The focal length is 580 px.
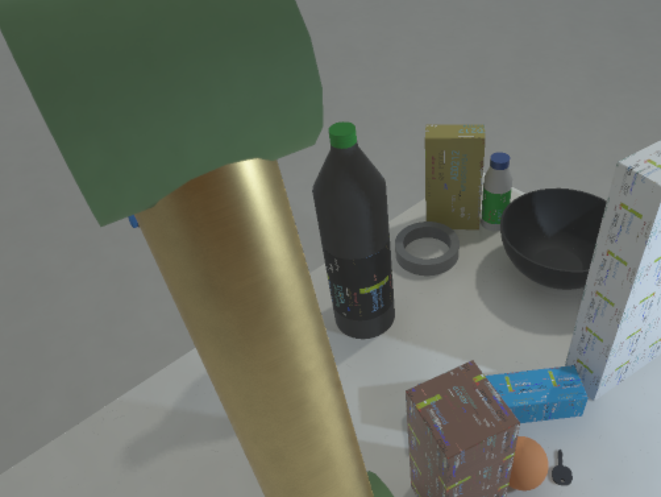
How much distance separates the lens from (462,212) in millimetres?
932

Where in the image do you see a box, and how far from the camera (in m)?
(454,174), 0.885 m

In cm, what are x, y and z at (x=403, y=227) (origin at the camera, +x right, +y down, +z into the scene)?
(12.5, -3.6, 98.0)

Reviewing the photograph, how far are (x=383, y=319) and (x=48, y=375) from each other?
134.3 cm

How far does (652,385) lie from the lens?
0.697m

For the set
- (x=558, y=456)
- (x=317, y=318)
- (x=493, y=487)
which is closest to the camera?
(x=317, y=318)

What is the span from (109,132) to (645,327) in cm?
63.2

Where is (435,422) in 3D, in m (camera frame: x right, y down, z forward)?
(0.090, 0.150, 0.494)

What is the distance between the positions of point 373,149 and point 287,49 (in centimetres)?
226.4

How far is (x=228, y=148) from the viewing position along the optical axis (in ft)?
0.768

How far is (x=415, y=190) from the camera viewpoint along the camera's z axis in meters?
2.211

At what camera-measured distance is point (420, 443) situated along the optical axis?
1.758 feet

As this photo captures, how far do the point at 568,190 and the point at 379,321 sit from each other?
36.5cm

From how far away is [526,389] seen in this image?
0.673 meters

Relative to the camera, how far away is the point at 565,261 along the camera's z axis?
2.848 ft

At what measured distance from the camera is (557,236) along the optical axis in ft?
2.949

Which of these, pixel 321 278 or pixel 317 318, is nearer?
pixel 317 318

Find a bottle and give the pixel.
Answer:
(354, 236)

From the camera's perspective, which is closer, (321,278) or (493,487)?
(493,487)
